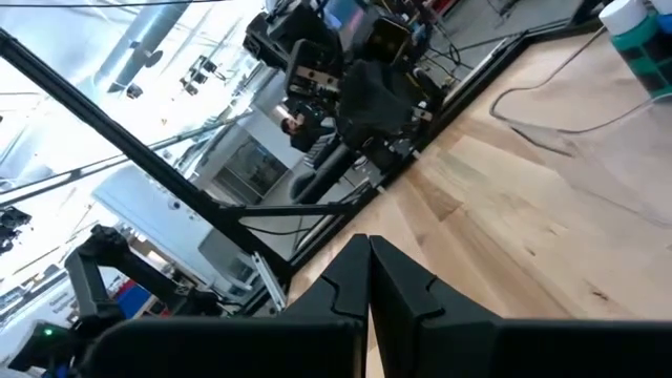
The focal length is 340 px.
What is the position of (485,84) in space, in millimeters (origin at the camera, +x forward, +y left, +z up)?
(713, -312, 223)

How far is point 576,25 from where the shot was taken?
1.746 ft

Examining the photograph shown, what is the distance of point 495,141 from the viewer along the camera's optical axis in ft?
1.700

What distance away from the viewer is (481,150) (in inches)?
20.95

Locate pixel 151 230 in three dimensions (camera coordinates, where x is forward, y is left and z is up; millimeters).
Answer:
(3900, 2128, -457)

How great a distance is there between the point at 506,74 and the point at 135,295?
3.589 m

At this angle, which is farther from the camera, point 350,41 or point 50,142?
point 50,142

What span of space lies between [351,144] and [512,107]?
0.315 meters

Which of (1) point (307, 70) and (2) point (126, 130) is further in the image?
(2) point (126, 130)

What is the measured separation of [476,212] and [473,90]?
392mm

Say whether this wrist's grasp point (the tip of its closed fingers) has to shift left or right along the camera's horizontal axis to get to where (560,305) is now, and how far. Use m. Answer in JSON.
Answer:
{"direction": "right", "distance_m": 0.160}

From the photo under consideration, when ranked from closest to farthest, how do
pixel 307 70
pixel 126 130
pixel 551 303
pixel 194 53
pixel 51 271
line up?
pixel 551 303 → pixel 307 70 → pixel 126 130 → pixel 51 271 → pixel 194 53

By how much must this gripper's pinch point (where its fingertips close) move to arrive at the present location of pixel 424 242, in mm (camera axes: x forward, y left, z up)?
(363, -111, -53)

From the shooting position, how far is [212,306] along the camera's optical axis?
0.882 metres

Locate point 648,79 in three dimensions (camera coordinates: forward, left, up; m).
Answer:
(0.307, -0.282, 0.101)

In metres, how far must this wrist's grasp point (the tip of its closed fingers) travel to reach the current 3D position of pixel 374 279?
0.021

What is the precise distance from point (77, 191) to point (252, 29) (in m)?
4.126

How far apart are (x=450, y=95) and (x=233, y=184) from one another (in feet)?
14.538

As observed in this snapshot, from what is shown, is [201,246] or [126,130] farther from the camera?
[201,246]

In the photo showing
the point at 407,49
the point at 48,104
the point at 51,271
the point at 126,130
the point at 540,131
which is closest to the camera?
the point at 407,49

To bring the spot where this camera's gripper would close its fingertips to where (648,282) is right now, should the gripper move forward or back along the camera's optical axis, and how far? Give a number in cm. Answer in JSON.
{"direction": "forward", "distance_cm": 11.4}

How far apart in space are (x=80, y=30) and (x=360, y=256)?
162.84 inches

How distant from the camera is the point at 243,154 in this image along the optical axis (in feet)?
16.118

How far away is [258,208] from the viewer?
787mm

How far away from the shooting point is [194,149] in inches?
184.68

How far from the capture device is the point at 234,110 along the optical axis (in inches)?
185.50

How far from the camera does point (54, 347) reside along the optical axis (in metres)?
0.553
